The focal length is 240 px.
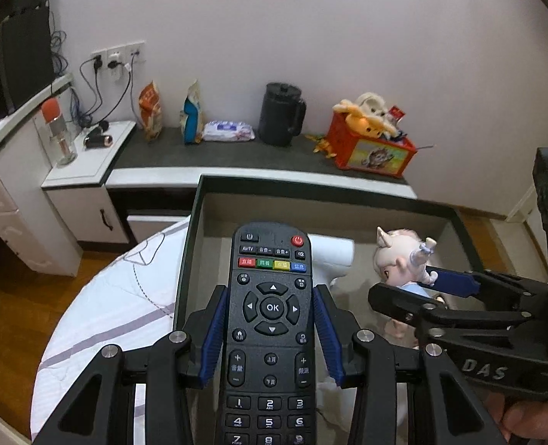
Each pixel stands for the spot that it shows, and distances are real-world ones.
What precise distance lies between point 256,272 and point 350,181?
79.0 cm

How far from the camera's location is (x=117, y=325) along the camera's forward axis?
14.0cm

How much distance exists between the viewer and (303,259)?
4.92 inches

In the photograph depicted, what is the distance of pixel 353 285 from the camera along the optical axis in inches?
7.80

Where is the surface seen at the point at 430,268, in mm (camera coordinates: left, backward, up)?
(-131, -164, -37)

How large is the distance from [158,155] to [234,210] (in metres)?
0.696

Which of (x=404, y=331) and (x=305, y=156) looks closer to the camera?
(x=404, y=331)

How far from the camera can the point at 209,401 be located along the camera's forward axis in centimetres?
11.1

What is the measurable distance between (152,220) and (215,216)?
68.0 centimetres

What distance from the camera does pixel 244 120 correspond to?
914 mm

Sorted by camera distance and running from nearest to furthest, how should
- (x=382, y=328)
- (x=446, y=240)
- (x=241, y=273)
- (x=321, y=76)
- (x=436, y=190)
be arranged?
(x=241, y=273) < (x=382, y=328) < (x=446, y=240) < (x=321, y=76) < (x=436, y=190)

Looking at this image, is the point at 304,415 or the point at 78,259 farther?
the point at 78,259

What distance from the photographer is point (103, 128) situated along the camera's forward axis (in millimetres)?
716

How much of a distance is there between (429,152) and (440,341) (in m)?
1.411

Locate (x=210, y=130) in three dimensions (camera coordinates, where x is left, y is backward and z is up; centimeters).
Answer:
(23.8, -83.1, 35.0)

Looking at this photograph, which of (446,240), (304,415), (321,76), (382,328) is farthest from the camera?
(321,76)

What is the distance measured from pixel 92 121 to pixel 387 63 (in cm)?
128.4

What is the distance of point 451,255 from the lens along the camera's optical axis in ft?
0.718

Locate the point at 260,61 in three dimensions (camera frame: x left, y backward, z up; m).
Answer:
(0.045, -0.727, 0.597)

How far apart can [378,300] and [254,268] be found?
81 millimetres

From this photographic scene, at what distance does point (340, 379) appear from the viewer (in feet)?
0.197

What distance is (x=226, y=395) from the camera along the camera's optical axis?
2.90 inches

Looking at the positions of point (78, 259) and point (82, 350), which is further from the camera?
point (78, 259)
